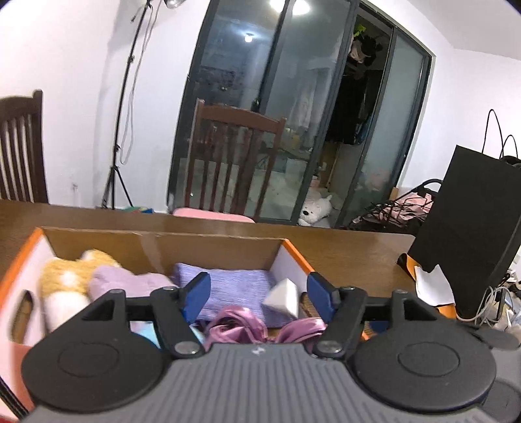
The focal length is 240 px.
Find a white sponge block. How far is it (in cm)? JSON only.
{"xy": [283, 298], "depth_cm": 25.6}
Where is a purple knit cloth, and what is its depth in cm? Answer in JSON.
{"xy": [238, 286], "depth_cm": 28.1}
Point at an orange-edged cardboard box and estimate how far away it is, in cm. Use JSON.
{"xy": [295, 254], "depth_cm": 30.7}
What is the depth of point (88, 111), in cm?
113.8
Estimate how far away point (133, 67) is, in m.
1.190
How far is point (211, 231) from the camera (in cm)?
44.3
